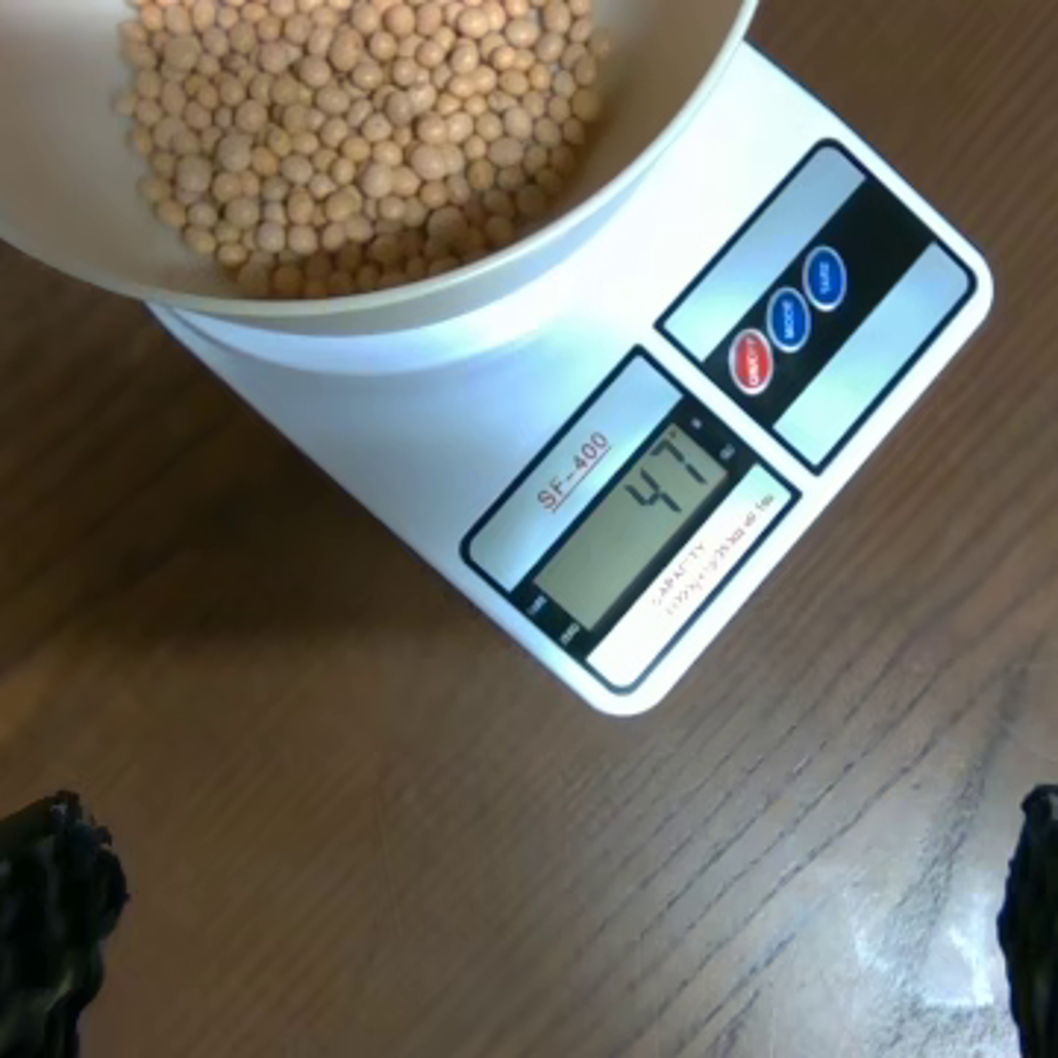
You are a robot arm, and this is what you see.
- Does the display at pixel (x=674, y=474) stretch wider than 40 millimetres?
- no
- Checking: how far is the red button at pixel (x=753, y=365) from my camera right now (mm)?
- ~242 millimetres
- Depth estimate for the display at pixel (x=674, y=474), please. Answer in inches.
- ~9.4 inches
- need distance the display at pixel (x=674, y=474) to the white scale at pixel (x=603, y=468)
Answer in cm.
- ~1.8 centimetres
